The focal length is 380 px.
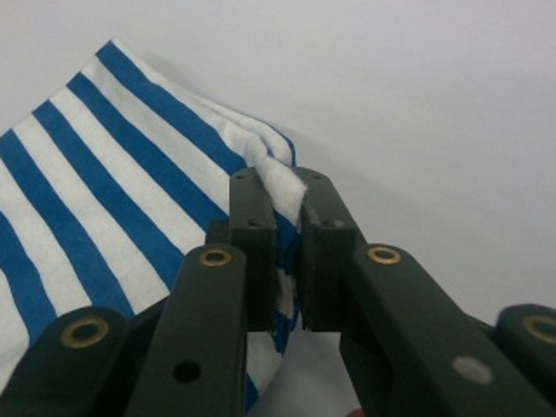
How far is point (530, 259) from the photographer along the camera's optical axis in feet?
0.359

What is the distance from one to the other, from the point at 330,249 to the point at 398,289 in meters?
0.017

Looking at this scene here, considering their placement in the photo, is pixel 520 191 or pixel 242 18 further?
pixel 242 18

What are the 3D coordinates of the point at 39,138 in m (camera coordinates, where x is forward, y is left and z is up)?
(0.164, 0.109, 0.032)

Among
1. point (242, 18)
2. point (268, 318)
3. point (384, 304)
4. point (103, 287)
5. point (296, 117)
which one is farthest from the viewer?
point (242, 18)

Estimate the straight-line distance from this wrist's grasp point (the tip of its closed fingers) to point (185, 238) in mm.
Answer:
32

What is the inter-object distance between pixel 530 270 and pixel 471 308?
0.020 meters

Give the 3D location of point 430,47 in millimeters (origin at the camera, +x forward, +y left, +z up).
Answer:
(153, -59, 63)

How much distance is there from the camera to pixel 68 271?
4.94 inches

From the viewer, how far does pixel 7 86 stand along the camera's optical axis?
195mm

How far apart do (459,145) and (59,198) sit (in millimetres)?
150

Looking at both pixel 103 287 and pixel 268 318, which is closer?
pixel 268 318

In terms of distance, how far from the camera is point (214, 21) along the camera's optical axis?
186 mm

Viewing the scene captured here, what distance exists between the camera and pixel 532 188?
0.119 meters

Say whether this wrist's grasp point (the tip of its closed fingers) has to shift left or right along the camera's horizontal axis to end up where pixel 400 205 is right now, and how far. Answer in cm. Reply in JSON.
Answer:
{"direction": "right", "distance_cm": 3.8}

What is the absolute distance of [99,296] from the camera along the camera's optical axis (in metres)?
0.117

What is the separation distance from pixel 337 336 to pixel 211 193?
0.061 m

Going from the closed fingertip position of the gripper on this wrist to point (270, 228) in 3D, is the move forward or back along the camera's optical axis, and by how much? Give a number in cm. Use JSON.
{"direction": "back", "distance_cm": 3.3}

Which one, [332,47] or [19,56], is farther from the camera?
[19,56]

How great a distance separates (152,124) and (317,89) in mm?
69

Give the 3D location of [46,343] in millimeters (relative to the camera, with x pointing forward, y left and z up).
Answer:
(53, 35, -20)

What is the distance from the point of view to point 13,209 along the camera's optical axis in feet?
0.488

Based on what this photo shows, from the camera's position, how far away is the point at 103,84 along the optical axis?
0.170 metres

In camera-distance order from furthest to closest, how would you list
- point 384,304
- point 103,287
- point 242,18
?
point 242,18, point 103,287, point 384,304

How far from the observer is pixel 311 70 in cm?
15.8

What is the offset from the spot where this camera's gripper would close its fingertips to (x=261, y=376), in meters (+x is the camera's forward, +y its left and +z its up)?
(-0.016, 0.005, -0.037)

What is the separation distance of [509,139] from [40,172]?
179 millimetres
